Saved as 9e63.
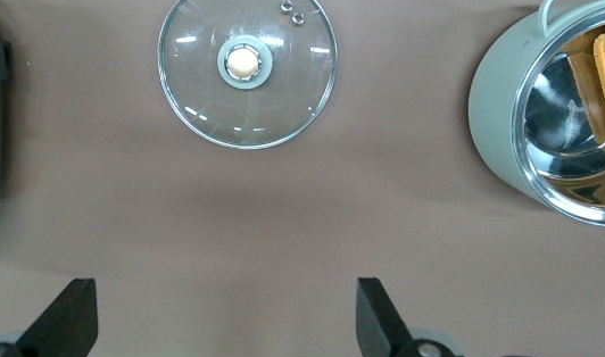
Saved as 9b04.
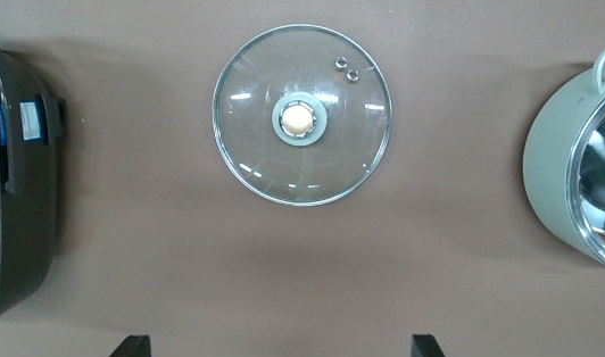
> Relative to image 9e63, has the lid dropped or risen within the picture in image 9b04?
dropped
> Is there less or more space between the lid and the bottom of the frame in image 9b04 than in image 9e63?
less
